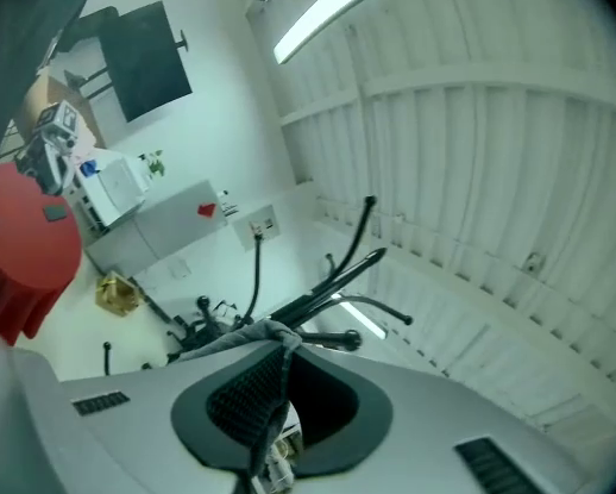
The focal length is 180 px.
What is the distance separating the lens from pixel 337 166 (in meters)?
2.064

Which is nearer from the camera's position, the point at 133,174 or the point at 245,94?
the point at 133,174

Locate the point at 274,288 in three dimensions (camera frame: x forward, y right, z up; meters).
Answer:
(3.056, -0.590, -0.735)

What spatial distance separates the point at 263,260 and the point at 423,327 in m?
2.382

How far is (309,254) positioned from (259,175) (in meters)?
1.564

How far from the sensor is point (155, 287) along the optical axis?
1.804m

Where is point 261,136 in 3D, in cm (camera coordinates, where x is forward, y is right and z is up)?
(210.8, -59.2, 147.3)

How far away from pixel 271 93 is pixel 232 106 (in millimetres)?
574

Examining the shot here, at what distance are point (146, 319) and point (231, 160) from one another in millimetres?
2348

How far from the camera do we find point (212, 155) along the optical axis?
6.169ft

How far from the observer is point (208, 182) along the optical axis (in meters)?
1.510

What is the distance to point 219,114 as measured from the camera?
1728 mm

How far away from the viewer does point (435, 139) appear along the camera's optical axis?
1.056 m

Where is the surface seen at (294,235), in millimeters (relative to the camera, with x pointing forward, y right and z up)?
(2750, -209, 185)

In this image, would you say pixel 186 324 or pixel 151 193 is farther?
pixel 186 324

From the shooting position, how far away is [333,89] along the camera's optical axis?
1.471m

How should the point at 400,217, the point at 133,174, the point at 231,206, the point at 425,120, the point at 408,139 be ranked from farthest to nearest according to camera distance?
the point at 231,206 → the point at 400,217 → the point at 408,139 → the point at 425,120 → the point at 133,174

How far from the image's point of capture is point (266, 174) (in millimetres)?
2358

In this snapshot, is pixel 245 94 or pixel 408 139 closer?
pixel 408 139

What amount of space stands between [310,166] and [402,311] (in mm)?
2375

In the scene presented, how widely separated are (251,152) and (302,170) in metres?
0.831

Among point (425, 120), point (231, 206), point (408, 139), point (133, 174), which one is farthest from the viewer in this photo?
point (231, 206)

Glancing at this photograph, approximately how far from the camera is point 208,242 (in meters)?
2.055
